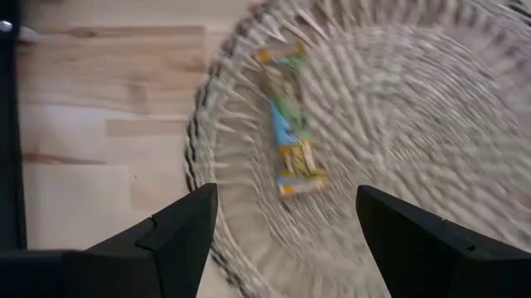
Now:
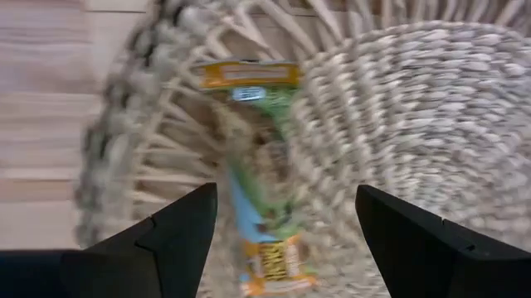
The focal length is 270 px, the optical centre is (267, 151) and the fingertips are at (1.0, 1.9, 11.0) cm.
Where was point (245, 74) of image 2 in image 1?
[278, 52]
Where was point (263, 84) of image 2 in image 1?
[287, 55]
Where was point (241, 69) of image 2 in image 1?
[276, 50]
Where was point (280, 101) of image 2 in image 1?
[295, 61]
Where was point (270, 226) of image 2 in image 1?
[294, 130]
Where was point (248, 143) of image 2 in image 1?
[280, 80]
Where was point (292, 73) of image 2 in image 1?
[300, 49]
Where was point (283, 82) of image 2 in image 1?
[296, 53]
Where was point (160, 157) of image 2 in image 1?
[233, 103]
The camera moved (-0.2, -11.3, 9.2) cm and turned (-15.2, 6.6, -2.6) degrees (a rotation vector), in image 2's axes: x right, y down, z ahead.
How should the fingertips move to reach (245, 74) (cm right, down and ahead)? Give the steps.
Same point in image 1: (278, 52)
Lens distortion: small
Without the rotation = (278, 52) rotated by (15.2, -6.6, 2.6) degrees = (253, -41)
Parallax in y = -41 - 74 = -115 px
Pixels from centre = -41 - 151 = -192 px
Depth = (focal length * move down - pixels from centre * move ahead) / parallax = (270 * (-11.3) - (-192) * 9.2) / (-115) = (-3051 - (-1766.4)) / (-115) = -1284.6 / (-115) = 11.2 cm
Right of the camera = (x - centre x) * depth / focal length = (245 - 267) * 11.2 / 270 = -0.9 cm
Down from the camera = (y - centre y) * depth / focal length = (74 - 151) * 11.2 / 270 = -3.2 cm
Offset = (right, down, depth) - fingertips = (-0.9, -3.2, 11.2) - (1.0, 1.9, 11.0) = (-1.9, -5.1, 0.2) cm
Would closing now pinch that exact spot? no
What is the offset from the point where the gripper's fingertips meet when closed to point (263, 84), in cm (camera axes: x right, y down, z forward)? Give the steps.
Same point in image 1: (287, 55)
Lens distortion: small
Without the rotation = (287, 55) rotated by (15.2, -6.6, 2.6) degrees = (263, -36)
Parallax in y = -36 - 84 = -120 px
Pixels from centre = -36 - 151 = -187 px
Depth = (focal length * move down - pixels from centre * move ahead) / parallax = (270 * (-11.3) - (-187) * 9.2) / (-120) = (-3051 - (-1720.4)) / (-120) = -1330.6 / (-120) = 11.1 cm
Right of the camera = (x - centre x) * depth / focal length = (263 - 267) * 11.1 / 270 = -0.2 cm
Down from the camera = (y - centre y) * depth / focal length = (84 - 151) * 11.1 / 270 = -2.8 cm
Offset = (right, down, depth) - fingertips = (-0.2, -2.8, 11.1) - (1.0, 1.9, 11.0) = (-1.2, -4.7, 0.1) cm
Would closing now pinch that exact spot? no
